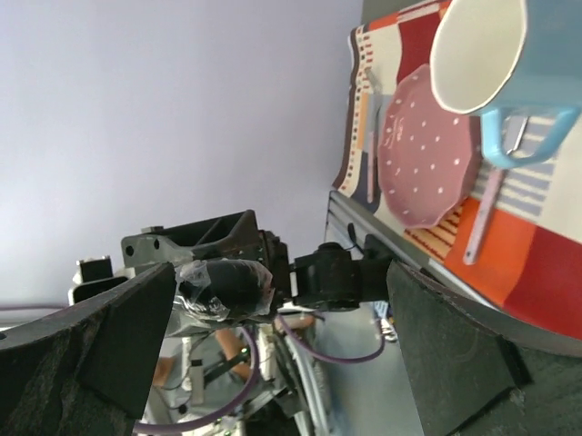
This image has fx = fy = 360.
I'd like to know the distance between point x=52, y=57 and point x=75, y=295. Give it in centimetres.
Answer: 52 cm.
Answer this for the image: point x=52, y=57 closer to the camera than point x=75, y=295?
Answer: No.
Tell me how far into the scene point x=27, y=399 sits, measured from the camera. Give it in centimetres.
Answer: 6 cm.
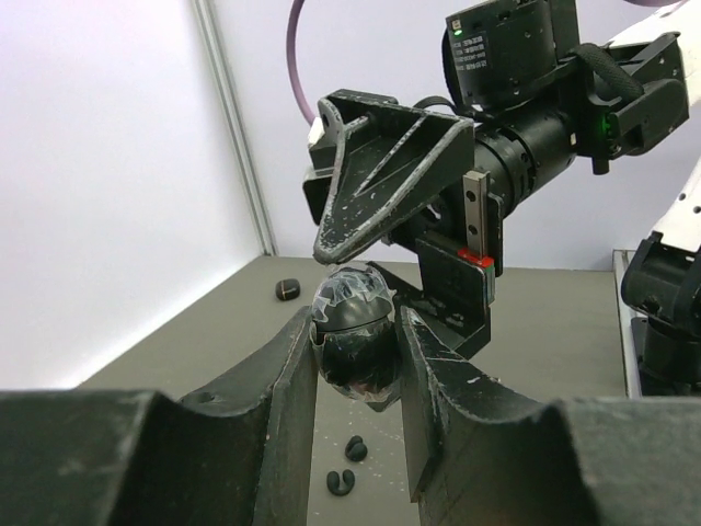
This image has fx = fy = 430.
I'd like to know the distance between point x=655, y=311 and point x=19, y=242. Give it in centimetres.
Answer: 77 cm.
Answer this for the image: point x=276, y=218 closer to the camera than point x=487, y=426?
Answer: No.
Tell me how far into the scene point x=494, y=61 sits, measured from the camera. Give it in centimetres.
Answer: 23 cm.
